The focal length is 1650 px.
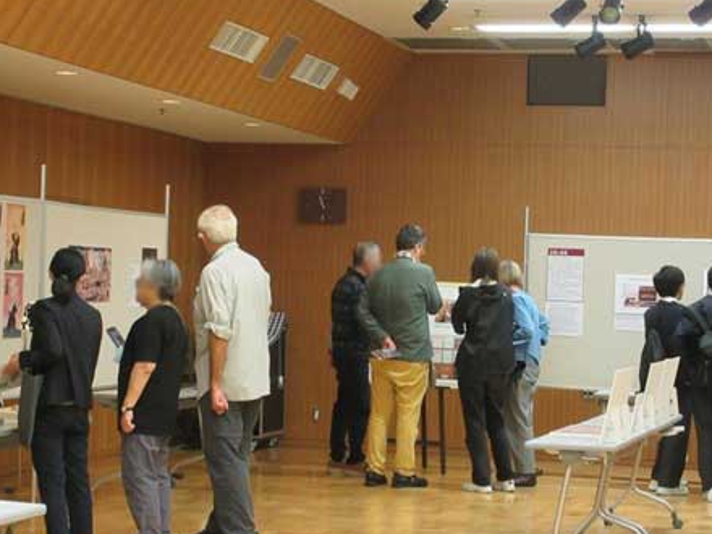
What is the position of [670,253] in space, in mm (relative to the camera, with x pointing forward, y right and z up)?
(11410, 2171, 95)

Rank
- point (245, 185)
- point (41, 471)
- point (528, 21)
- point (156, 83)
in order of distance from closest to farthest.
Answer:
1. point (41, 471)
2. point (156, 83)
3. point (528, 21)
4. point (245, 185)

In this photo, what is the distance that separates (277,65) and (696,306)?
10.5 ft

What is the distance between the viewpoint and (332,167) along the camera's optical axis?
13.7 metres

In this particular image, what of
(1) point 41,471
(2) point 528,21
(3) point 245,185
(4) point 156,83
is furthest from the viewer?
(3) point 245,185

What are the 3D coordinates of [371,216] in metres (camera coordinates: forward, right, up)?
(13.56, 0.13, 0.42)

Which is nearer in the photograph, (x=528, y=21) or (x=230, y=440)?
(x=230, y=440)

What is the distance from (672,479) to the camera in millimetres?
10747

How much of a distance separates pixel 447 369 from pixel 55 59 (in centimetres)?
439

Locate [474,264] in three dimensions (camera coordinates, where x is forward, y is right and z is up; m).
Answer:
(10.54, 0.76, 0.02)

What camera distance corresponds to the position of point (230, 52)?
10.4 metres

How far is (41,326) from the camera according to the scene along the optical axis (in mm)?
7271

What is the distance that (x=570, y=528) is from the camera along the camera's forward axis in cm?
918

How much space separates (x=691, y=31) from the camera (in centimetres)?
1182

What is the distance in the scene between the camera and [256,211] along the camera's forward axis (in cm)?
1385

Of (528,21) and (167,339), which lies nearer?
(167,339)

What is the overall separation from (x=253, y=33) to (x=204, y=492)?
2.92 metres

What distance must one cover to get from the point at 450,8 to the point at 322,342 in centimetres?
355

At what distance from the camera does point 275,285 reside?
13825 millimetres

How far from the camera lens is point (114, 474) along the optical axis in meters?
9.70

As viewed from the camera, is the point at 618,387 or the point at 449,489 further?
the point at 449,489

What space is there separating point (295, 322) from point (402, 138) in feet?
5.81

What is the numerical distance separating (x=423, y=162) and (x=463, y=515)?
445cm
